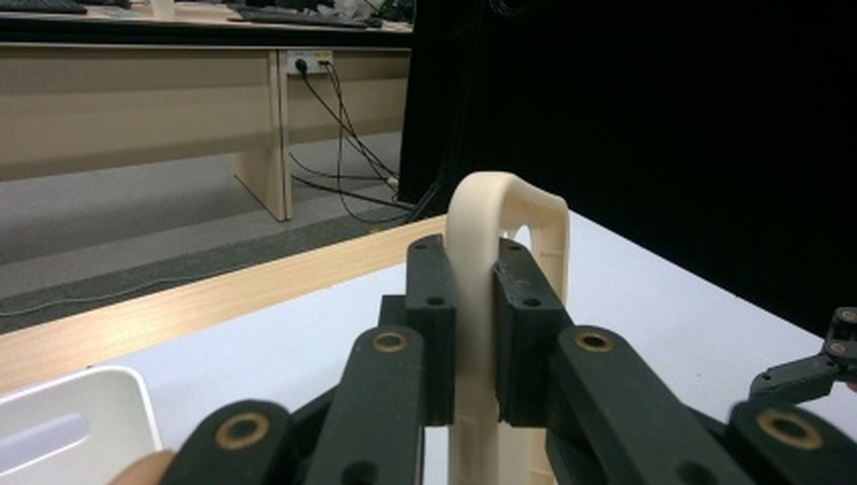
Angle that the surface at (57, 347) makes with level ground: 2 deg
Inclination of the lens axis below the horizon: 32 deg
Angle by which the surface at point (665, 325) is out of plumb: 90 deg
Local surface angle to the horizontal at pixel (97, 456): 81 deg
